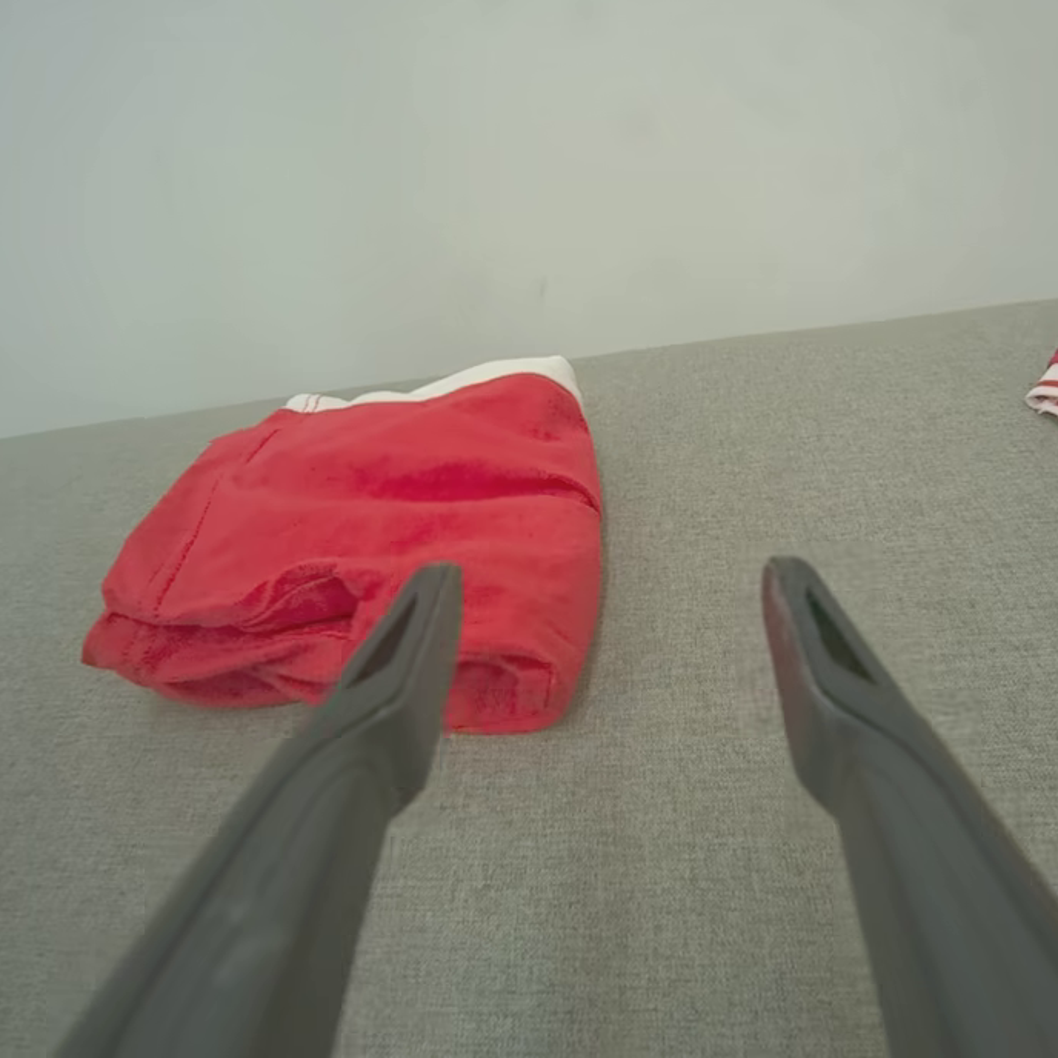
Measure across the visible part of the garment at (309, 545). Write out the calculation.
True size ≈ 16.7 cm
Edge pixels: (123, 545), (598, 545)
Size in pixels = 598 − 123 = 475 px
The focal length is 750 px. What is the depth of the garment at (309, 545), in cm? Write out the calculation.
Distance from the camera = focal length × true size / size in pixels = 750 × 16.7 / 475 = 26.4 cm
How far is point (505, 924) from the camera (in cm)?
18.4
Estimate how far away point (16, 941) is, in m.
0.199
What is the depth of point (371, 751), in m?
0.080
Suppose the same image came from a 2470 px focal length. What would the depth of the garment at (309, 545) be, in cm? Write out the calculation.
Distance from the camera = focal length × true size / size in pixels = 2470 × 16.7 / 475 = 86.8 cm
